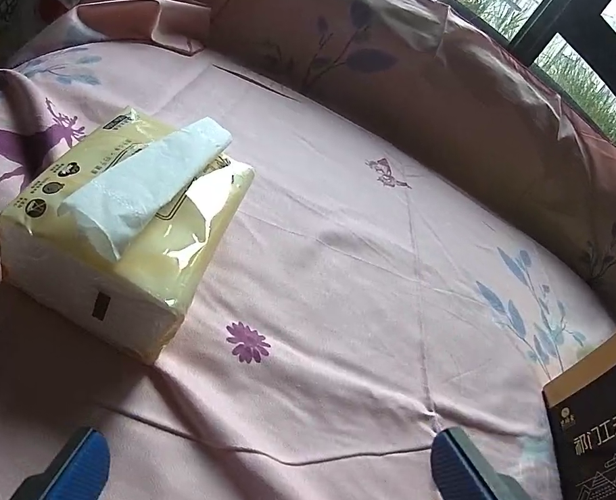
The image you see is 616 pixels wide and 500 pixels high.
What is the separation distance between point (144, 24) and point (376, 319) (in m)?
0.391

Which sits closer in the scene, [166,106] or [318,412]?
[318,412]

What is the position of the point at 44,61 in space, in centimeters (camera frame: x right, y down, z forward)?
(-23.7, -18.9, 30.4)

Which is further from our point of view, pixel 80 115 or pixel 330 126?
pixel 330 126

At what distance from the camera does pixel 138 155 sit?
0.172 metres

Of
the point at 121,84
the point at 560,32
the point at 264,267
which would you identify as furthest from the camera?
the point at 560,32

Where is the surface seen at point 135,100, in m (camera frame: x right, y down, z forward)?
(-0.139, -0.130, 0.310)

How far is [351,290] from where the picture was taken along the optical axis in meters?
0.283

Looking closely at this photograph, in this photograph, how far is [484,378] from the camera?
29.3 centimetres

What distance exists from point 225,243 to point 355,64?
0.383m

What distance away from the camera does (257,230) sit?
0.278m

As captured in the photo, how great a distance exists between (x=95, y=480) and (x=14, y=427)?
0.235ft

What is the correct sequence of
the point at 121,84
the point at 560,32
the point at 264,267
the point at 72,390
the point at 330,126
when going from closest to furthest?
1. the point at 72,390
2. the point at 264,267
3. the point at 121,84
4. the point at 330,126
5. the point at 560,32

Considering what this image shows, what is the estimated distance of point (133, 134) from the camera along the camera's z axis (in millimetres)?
197

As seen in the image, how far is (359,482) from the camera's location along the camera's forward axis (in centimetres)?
18.6

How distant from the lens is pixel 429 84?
0.522 m

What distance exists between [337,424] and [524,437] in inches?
7.00

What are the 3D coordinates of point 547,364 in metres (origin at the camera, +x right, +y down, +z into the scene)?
(0.245, 0.105, 0.359)

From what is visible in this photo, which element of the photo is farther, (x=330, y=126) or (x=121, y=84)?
(x=330, y=126)

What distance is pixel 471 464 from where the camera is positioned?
0.086m

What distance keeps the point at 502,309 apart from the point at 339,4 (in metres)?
0.421

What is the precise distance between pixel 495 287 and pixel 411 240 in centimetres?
11.5

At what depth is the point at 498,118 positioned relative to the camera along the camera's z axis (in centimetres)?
54.0
